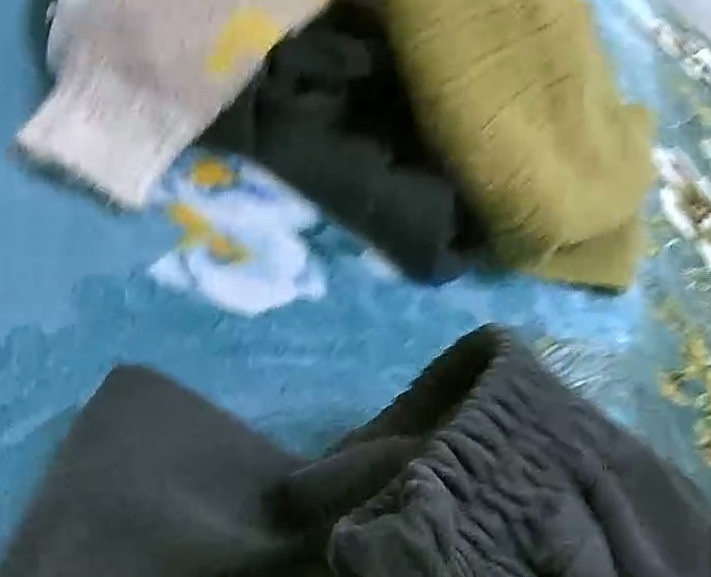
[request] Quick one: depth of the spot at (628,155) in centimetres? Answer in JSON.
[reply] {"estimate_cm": 42.5}
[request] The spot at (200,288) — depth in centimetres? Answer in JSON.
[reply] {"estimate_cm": 26.0}
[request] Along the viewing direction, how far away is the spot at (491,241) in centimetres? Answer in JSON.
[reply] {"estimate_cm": 33.0}
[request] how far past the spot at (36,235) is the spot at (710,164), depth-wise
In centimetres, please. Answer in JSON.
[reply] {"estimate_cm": 41.2}
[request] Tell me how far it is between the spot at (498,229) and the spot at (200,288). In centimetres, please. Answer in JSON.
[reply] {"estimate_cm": 15.6}
